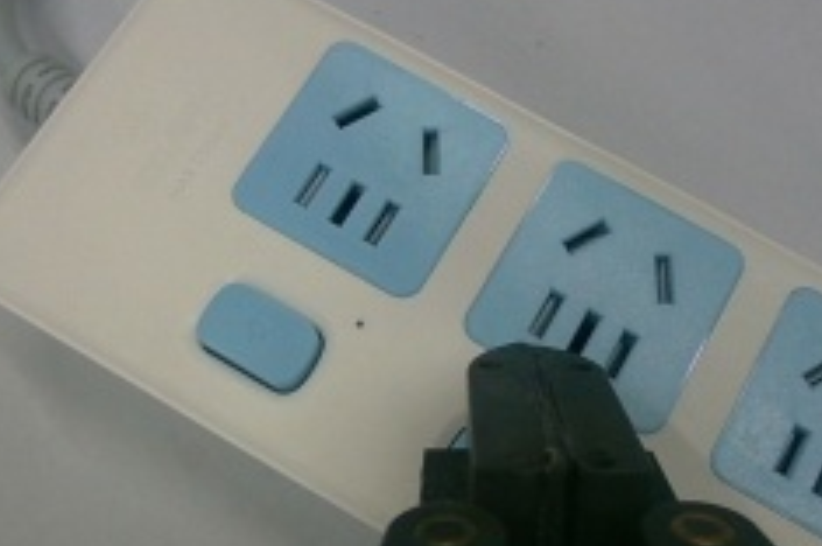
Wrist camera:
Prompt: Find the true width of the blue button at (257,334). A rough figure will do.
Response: 0.01 meters

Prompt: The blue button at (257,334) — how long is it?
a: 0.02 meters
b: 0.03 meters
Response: a

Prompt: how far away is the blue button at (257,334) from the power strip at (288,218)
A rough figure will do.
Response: 0.02 meters

